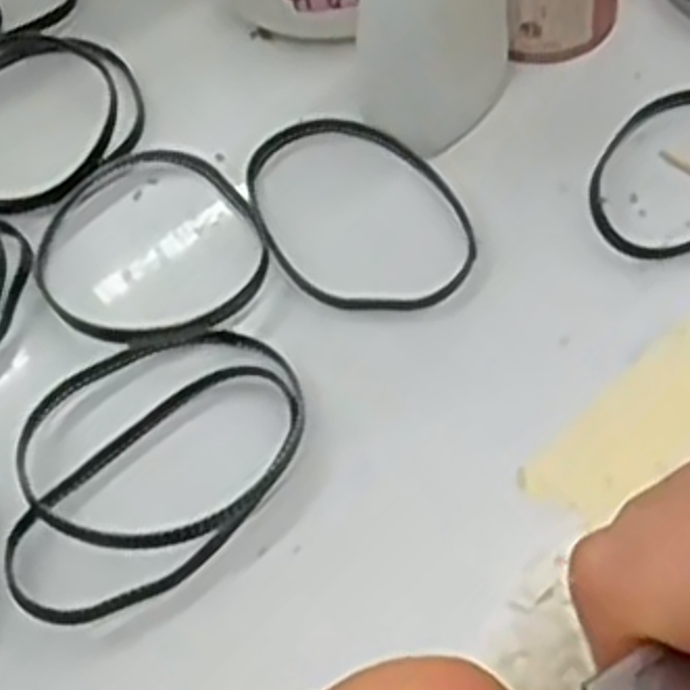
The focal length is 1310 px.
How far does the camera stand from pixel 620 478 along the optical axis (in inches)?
11.41

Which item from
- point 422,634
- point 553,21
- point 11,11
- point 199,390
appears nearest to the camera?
point 422,634

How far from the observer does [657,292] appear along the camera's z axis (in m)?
0.316

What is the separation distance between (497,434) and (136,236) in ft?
0.360

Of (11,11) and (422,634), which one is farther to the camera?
(11,11)

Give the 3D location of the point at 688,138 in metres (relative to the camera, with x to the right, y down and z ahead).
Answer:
(0.091, -0.055, 0.341)

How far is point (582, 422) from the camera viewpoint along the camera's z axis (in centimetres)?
29.7

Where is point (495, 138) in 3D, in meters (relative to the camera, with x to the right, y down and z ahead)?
(0.040, -0.055, 0.345)

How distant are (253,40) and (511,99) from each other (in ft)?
0.256

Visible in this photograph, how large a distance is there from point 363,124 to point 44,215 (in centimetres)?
8.7

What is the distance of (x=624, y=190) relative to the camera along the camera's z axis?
0.334 meters

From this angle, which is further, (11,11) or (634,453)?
(11,11)

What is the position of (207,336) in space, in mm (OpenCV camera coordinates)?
(-33, -2, 315)

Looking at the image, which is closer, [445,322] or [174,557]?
[174,557]

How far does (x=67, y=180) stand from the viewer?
0.345 m

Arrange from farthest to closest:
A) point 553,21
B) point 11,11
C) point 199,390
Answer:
1. point 11,11
2. point 553,21
3. point 199,390

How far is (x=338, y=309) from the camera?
1.044 feet

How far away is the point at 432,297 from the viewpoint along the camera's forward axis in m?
0.319

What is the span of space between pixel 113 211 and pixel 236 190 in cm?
3.3

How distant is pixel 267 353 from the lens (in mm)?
310

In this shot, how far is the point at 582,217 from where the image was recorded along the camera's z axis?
330 millimetres

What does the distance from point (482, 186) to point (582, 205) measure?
26 mm

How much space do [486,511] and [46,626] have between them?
0.313ft
